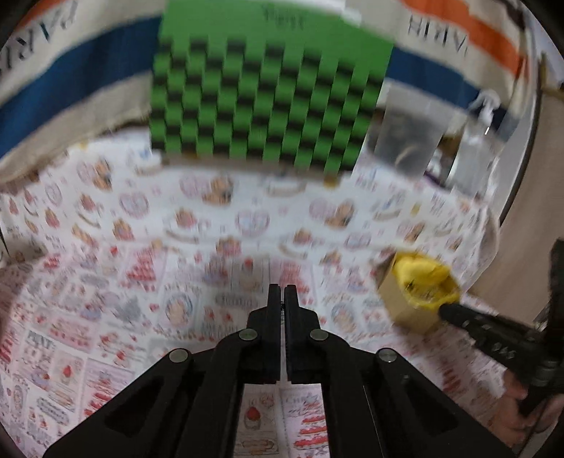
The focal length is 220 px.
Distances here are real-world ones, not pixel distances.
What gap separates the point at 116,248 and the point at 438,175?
537mm

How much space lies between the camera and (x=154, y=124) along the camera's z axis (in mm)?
135

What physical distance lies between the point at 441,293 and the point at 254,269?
0.875 ft

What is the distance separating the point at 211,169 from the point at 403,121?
226 millimetres

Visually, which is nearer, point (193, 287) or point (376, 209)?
point (193, 287)

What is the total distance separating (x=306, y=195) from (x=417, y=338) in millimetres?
221

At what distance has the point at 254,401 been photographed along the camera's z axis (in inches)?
5.40

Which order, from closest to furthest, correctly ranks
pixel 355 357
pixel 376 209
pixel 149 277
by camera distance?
pixel 355 357
pixel 149 277
pixel 376 209

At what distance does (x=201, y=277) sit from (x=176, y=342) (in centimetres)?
8.1

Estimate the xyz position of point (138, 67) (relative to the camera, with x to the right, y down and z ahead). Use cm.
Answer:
(-13.7, -15.8, 13.8)

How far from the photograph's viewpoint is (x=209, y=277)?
0.752 feet

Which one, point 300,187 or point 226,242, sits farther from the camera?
point 226,242

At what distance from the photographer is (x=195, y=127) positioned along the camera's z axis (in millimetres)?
144

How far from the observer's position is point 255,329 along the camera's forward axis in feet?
0.283

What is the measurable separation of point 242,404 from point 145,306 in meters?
0.132

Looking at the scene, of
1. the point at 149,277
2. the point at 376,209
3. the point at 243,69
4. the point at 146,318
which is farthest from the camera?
the point at 376,209

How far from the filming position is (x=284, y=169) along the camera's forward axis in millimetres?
200

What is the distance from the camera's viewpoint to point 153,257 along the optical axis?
0.230 meters

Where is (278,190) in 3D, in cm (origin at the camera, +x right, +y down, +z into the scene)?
(-0.3, -3.7, 21.3)

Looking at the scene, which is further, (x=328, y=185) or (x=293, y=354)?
(x=328, y=185)

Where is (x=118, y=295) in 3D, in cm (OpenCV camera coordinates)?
(-17.4, 7.0, 18.1)

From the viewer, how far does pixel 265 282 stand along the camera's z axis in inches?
9.52

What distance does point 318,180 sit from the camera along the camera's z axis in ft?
0.691
